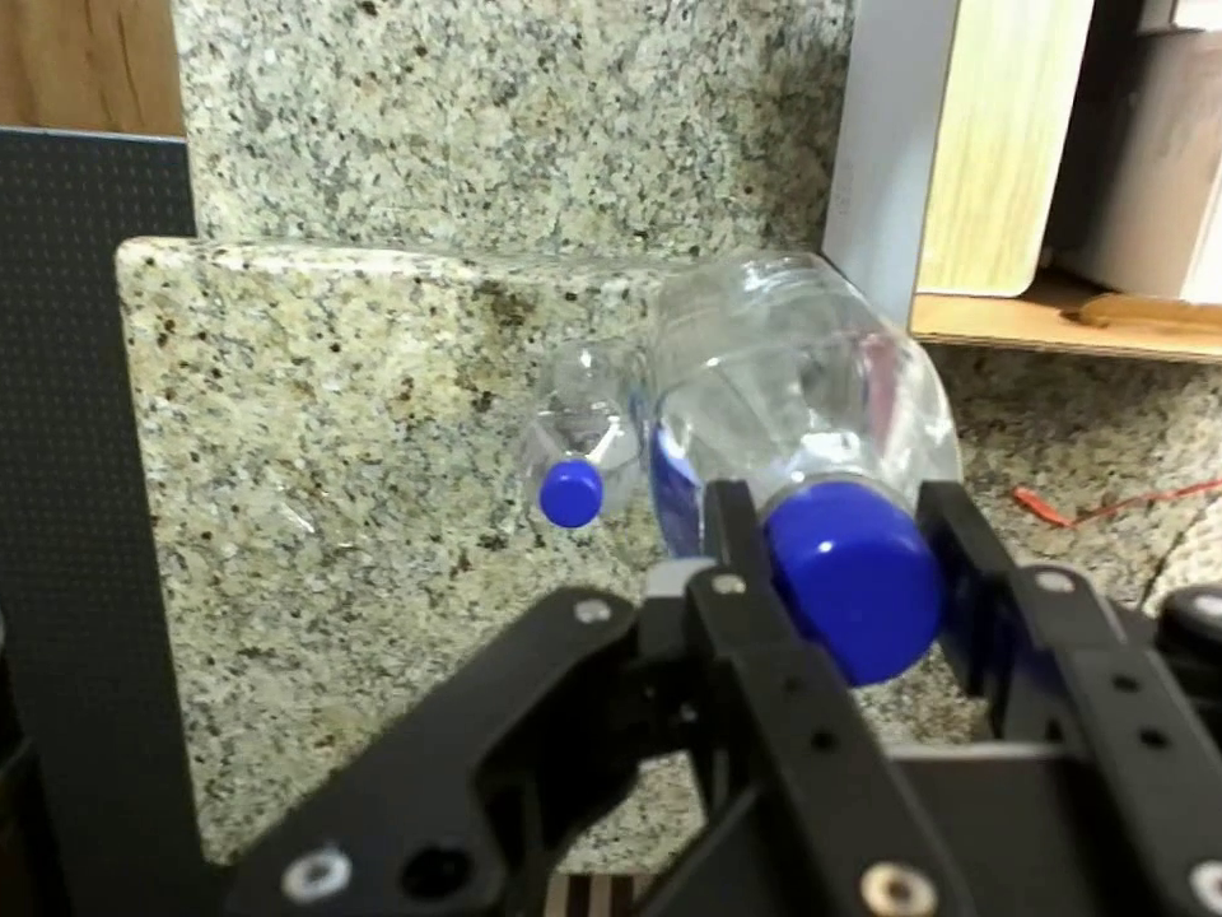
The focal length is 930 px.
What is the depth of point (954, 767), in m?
0.096
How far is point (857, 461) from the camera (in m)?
0.170
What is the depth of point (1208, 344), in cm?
47.4
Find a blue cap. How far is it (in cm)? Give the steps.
Position in the image: (857, 568)
Edges: (805, 487), (908, 667)
Span in pixels = √((908 − 805)² + (667 − 487)²) = 207 px
Physical span ≈ 3.3 cm
Distance from the camera = focal length × physical span ÷ span in pixels = 930 × 3.3 ÷ 207 = 14.8 cm
